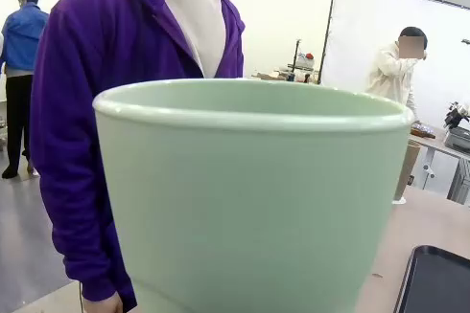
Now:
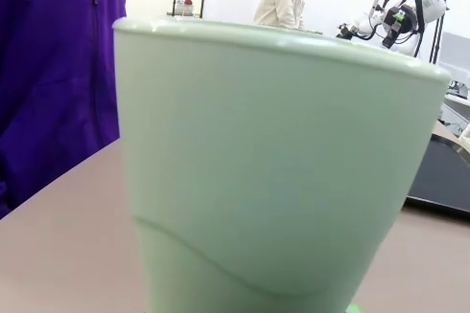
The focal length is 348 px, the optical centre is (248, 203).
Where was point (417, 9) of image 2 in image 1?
out of view
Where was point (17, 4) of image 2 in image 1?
hidden
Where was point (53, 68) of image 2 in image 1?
hidden
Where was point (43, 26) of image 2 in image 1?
hidden
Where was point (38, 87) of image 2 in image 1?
hidden
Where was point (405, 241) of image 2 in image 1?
out of view
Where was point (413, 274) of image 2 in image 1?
out of view
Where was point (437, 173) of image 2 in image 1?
out of view
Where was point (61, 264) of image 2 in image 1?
out of view
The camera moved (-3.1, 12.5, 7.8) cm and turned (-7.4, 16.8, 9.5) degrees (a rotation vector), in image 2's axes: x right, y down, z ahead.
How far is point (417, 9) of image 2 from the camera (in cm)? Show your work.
In image 1: out of view, so can't triangulate
Depth by eye ~ 80.4 cm
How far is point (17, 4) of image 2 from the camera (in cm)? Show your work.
In image 1: hidden, so can't triangulate
Depth by eye ~ 37.4 cm
